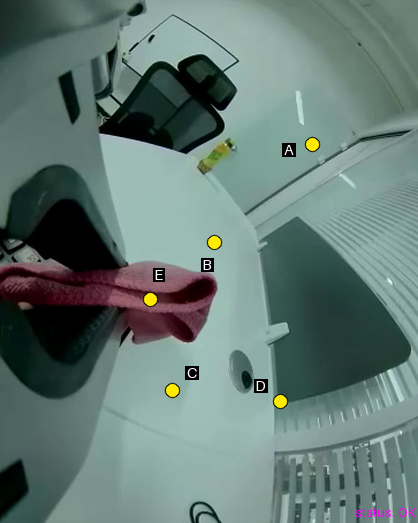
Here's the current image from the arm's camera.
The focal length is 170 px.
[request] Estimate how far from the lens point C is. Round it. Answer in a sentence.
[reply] The distance between the camera and point C comes out to 14 cm.
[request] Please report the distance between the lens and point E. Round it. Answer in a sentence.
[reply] The image puts point E at a depth of 9 cm.
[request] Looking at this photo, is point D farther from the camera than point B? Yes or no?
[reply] no
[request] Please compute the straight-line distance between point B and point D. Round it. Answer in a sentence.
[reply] Point B and point D are 38 cm apart.
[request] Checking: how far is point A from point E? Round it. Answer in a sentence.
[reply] Going straight from point A to point E covers 241 cm.
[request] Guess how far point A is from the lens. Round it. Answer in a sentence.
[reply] Looking through the camera, point A is about 166 cm away.
